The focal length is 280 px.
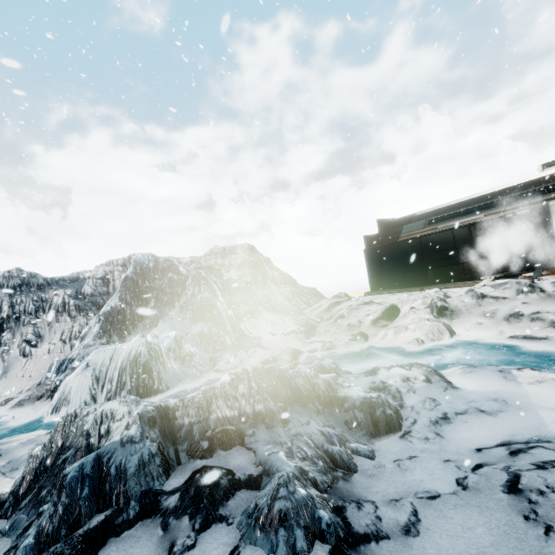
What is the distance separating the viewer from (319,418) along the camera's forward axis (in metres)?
3.90

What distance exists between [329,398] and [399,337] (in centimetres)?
529

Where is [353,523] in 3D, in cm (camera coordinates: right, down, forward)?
(63, 204, 230)

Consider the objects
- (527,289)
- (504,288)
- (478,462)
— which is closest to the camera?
(478,462)

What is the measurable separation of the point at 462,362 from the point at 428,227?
10.1m

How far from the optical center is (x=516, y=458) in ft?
9.17

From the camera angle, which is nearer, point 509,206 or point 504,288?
point 504,288

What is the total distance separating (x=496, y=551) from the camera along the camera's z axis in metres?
2.03

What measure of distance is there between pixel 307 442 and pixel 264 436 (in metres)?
0.53

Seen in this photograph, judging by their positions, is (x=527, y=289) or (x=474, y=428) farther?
(x=527, y=289)

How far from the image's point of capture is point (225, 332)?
11.9 metres

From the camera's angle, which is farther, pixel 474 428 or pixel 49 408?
pixel 49 408

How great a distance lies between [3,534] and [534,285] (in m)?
12.2

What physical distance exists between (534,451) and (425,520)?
147 cm

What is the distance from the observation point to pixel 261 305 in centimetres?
1502

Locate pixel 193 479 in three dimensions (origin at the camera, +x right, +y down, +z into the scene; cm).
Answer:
(-81, 195, 267)

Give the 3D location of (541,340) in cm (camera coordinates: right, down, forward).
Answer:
(628, 149, 660)

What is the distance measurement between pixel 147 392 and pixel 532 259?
49.2 feet

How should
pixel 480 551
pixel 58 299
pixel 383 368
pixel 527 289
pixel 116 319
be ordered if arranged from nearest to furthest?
pixel 480 551 → pixel 383 368 → pixel 527 289 → pixel 116 319 → pixel 58 299

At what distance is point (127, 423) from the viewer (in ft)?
10.4

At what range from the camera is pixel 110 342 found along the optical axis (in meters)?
10.6

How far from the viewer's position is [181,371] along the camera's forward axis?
27.0 ft

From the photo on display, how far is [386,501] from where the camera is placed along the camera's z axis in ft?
8.47
